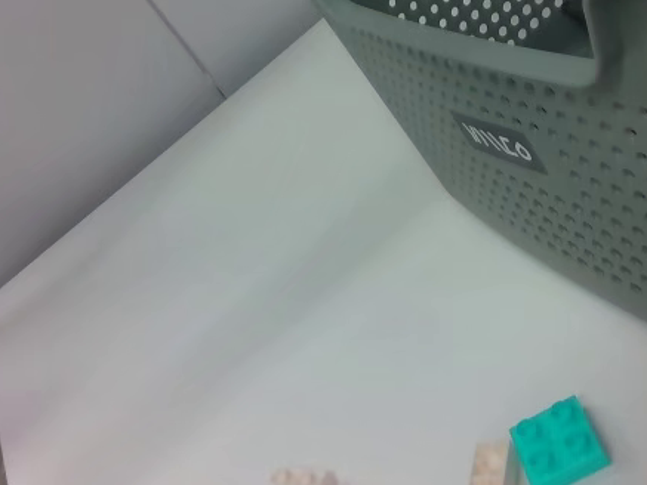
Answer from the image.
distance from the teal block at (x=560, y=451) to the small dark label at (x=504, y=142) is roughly 4.9 inches
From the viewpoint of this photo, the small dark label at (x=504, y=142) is 13.8 inches away.
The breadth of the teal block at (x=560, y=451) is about 1.2 inches.
